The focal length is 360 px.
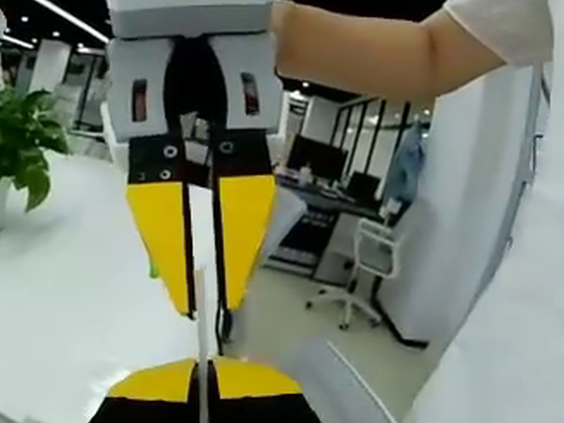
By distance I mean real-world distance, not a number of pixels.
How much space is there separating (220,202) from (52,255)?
0.620 metres

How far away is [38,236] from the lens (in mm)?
632

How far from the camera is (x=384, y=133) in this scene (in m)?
5.010

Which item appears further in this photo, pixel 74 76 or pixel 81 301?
pixel 74 76

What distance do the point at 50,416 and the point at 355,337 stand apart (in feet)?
7.259

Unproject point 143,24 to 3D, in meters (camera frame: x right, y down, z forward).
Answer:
(-0.060, -0.086, 0.142)

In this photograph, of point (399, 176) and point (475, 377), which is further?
point (399, 176)

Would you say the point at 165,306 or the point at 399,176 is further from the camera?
the point at 399,176

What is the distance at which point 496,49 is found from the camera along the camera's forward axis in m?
0.294

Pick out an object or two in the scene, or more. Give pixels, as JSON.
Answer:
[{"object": "thin clear plastic divider strip", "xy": [202, 341]}]

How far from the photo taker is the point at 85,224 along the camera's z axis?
0.799 m

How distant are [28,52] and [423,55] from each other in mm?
5931

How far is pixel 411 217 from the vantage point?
270.0cm

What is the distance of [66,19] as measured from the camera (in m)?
4.193

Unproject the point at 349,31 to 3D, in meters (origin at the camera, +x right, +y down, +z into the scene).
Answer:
(0.067, -0.155, 0.290)

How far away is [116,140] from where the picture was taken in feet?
0.431

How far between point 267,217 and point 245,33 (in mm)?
97

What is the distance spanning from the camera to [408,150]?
281.2 cm
